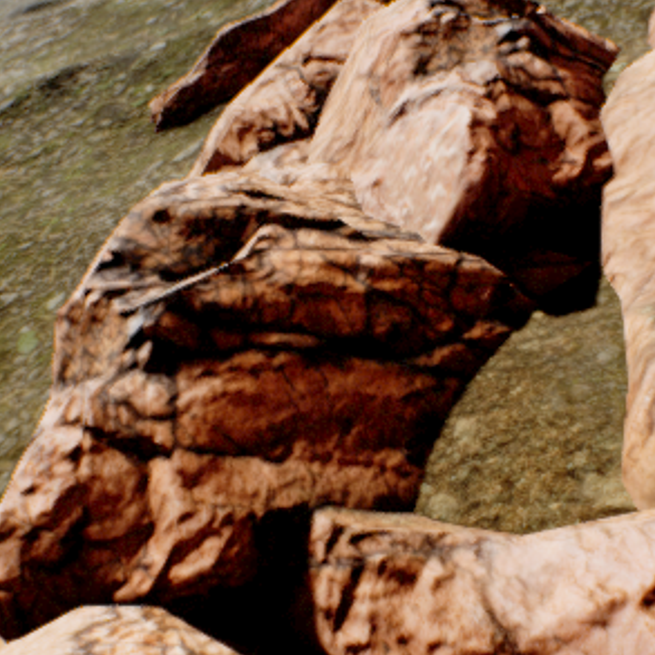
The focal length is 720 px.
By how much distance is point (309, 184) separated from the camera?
29.2m

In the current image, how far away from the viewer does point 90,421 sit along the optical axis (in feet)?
64.1

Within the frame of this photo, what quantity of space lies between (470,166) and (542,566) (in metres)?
12.9

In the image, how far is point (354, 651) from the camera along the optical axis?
54.0ft

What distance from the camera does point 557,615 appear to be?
574 inches

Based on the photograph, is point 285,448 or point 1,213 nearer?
point 285,448

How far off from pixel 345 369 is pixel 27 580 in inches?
378

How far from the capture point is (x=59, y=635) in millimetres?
15842

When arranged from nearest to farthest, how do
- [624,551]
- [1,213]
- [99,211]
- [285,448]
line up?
[624,551]
[285,448]
[99,211]
[1,213]

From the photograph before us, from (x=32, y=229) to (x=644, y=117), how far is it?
3021cm

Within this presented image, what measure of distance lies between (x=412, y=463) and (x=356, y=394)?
8.16 ft

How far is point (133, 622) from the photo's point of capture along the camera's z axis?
16.7 m

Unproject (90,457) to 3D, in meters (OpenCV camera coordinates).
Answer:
(-6.14, 3.44, 19.15)

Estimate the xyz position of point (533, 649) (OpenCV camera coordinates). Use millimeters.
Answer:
(4332, 6751, 14437)

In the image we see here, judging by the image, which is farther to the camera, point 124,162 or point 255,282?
point 124,162

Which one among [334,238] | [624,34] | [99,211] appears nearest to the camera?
[334,238]

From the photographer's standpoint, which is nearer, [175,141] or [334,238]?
[334,238]

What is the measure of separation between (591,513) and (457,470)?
377 cm

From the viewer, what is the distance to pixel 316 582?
57.0 ft

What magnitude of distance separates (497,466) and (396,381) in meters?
3.79

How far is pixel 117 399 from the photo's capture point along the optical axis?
64.3 ft

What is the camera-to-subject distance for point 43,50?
202 feet

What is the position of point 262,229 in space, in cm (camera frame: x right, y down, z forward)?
(-194, -302, 2266)
